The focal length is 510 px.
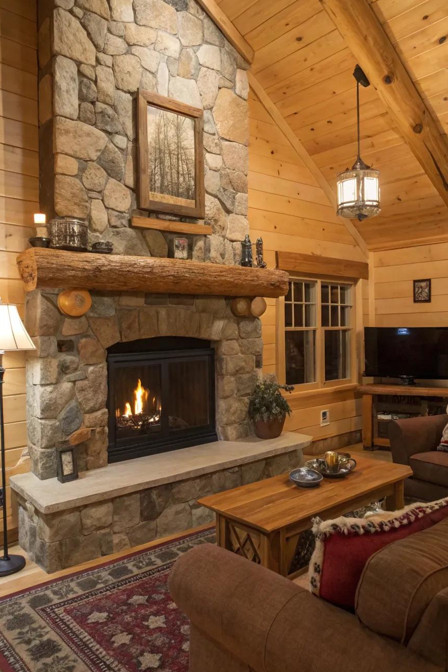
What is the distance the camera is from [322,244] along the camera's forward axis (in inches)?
216

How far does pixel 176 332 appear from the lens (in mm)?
3942

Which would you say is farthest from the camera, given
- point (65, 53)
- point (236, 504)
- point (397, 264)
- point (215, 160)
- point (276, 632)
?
point (397, 264)

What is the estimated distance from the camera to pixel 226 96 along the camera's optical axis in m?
4.24

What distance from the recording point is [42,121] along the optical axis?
11.1ft

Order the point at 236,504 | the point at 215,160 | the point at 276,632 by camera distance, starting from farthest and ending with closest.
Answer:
the point at 215,160 → the point at 236,504 → the point at 276,632

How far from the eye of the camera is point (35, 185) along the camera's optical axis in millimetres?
3454

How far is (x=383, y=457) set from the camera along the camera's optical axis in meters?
5.31

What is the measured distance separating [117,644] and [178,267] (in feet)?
7.42

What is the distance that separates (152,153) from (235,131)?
93 cm

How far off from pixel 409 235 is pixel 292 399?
2259mm

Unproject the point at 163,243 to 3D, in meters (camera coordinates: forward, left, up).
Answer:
(3.82, 0.45, 0.70)

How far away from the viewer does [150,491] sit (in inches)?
134

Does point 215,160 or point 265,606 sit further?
point 215,160

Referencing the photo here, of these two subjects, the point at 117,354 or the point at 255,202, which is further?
the point at 255,202

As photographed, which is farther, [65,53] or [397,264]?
[397,264]

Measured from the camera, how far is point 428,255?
5549mm

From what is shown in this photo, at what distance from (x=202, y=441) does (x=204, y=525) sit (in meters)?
0.72

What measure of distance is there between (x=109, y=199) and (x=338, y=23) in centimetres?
212

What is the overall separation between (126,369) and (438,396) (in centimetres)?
318

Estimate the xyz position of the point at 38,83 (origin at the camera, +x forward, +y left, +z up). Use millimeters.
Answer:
(3435, 1272, 1729)

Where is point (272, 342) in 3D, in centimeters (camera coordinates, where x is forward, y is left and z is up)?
(500, -47, -6)

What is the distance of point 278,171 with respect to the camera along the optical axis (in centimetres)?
502
